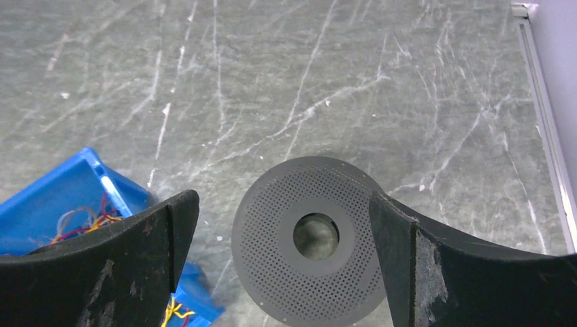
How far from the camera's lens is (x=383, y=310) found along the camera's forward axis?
0.377 meters

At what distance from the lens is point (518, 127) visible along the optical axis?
1.533 ft

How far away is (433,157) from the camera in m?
0.450

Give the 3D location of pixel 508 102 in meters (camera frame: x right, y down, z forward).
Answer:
(0.355, -0.098, 0.483)

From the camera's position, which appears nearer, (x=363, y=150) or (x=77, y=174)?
(x=77, y=174)

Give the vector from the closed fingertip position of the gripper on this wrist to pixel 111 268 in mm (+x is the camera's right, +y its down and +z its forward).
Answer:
(-44, 10, -69)

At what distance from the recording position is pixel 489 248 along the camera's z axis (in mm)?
73

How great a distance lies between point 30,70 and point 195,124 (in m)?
0.320

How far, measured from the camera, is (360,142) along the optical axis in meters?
0.459

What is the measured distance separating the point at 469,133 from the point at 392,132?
124 millimetres

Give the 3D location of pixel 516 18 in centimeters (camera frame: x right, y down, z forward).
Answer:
(42.3, -27.3, 55.6)

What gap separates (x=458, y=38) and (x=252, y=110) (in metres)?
0.394

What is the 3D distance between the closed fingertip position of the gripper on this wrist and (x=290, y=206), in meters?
0.212

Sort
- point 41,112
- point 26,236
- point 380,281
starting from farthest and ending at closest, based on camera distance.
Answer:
point 41,112 → point 26,236 → point 380,281

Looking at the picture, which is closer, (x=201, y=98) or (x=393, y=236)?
(x=393, y=236)

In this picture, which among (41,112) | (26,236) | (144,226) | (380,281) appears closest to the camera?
(144,226)

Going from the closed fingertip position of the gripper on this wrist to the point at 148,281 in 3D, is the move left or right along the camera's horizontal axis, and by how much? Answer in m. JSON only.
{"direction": "left", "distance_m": 0.044}

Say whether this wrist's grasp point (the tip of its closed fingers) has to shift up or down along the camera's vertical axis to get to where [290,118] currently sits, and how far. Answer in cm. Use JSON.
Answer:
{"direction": "up", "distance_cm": 8.9}

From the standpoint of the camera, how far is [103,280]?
0.252ft

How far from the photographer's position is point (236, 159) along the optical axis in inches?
17.72

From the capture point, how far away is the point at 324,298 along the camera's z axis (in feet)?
1.064

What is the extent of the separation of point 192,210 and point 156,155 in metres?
0.349

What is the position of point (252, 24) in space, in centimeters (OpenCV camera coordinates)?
(-7.5, -25.2, 54.0)

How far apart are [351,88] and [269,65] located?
145 millimetres

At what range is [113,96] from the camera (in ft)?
1.606

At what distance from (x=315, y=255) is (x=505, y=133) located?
0.356 m

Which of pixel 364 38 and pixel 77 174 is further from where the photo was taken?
pixel 364 38
